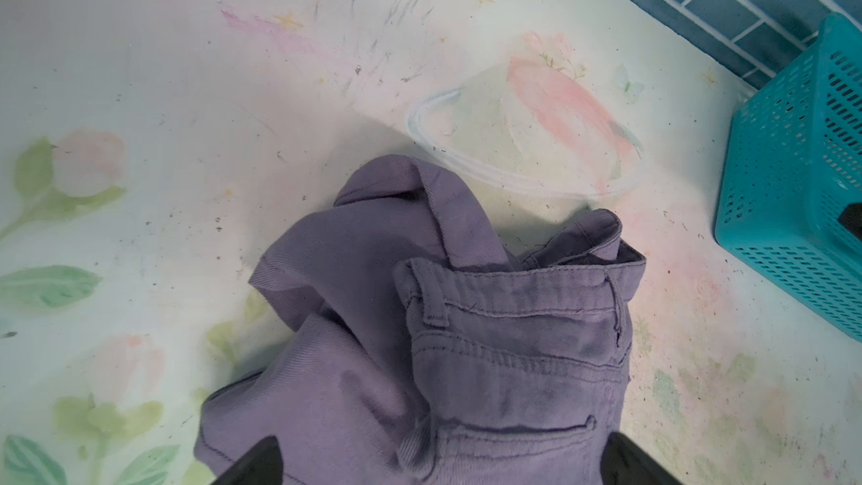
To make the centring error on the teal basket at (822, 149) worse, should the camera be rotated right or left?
left

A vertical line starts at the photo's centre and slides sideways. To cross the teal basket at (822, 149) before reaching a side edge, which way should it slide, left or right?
right

